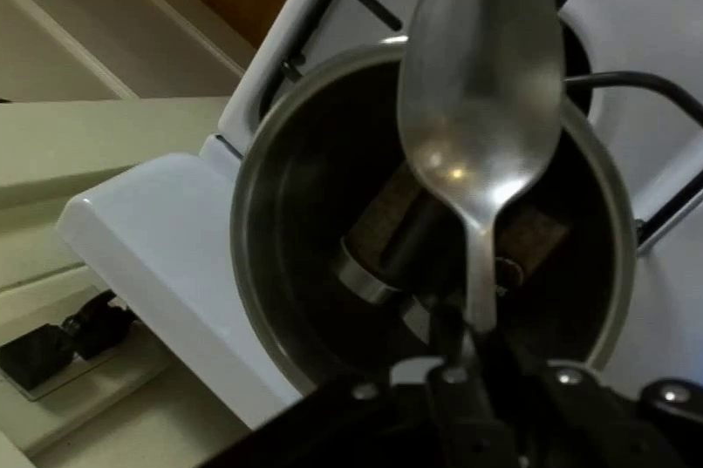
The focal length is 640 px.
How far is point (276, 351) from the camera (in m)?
0.31
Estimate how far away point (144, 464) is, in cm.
36.7
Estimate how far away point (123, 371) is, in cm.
39.2
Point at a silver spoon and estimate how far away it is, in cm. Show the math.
Pixel: (480, 91)
Endpoints: (402, 145), (554, 150)
Size in pixels = √((554 − 402)² + (150 − 145)²) = 152 px
Physical size ≈ 3.9 cm
Distance = focal length × physical size / size in pixels = 640 × 3.9 / 152 = 16.4 cm
